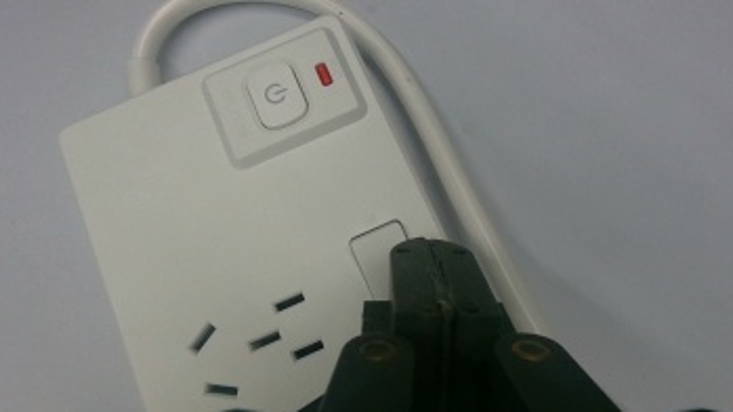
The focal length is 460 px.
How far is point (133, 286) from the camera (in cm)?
11.8
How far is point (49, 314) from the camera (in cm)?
14.3
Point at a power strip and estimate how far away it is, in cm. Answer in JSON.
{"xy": [250, 194], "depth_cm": 11.8}
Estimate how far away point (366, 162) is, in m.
0.12
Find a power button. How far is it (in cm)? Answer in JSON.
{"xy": [274, 87], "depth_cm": 12.0}
